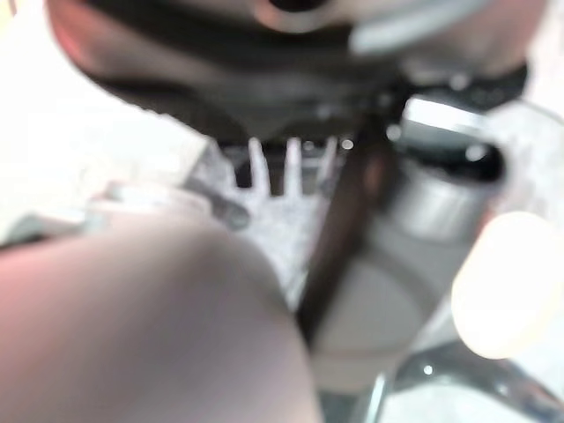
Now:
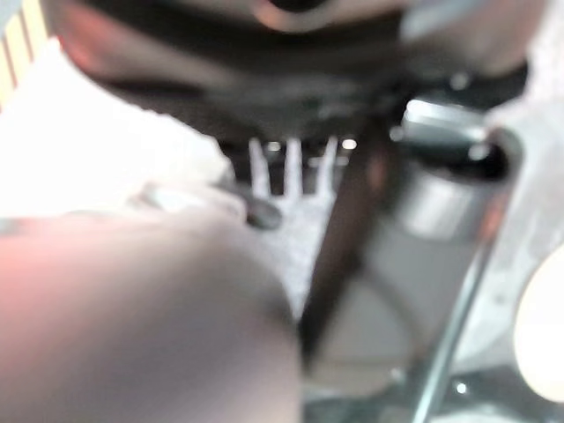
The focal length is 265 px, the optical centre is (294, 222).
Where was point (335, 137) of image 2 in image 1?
on the gripper
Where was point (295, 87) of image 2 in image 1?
on the gripper
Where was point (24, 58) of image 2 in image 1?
out of view
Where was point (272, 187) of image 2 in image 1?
[238, 181]
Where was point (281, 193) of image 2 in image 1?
[247, 186]
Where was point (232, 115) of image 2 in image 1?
on the gripper
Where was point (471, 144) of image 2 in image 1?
on the gripper
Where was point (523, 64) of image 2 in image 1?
on the gripper
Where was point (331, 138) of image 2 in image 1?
on the gripper
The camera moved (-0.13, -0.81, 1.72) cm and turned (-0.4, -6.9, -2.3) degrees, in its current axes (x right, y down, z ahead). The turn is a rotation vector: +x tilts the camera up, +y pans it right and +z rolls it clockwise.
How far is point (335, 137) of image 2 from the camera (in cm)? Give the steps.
Same point in image 1: it moves with the camera, so can't triangulate
Depth ≈ 7.2 cm
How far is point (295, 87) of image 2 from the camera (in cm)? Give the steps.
Same point in image 1: it moves with the camera, so can't triangulate
Depth ≈ 5.1 cm
